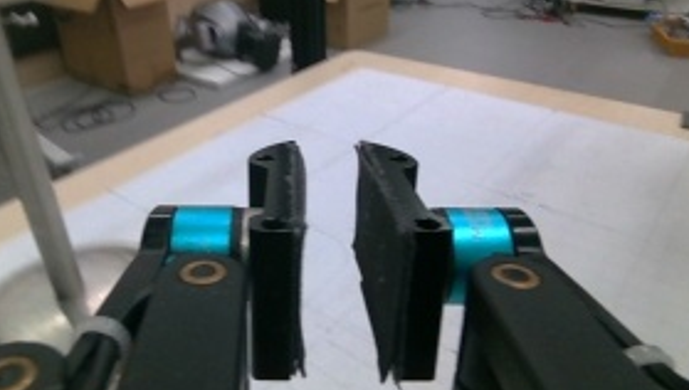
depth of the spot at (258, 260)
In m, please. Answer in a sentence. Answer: The range from the camera to the spot at (258, 260) is 0.078 metres.
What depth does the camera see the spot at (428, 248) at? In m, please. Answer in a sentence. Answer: The spot at (428, 248) appears at a camera distance of 0.079 metres.
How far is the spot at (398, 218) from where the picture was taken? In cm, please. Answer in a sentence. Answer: The depth of the spot at (398, 218) is 8.3 centimetres.
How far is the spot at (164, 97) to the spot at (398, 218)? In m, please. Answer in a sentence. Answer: Measured in 3D, the distance from the spot at (164, 97) to the spot at (398, 218) is 2.451 metres.
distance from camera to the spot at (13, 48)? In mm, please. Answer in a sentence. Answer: The camera is separated from the spot at (13, 48) by 2301 millimetres.
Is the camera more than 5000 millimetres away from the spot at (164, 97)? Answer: Nope.
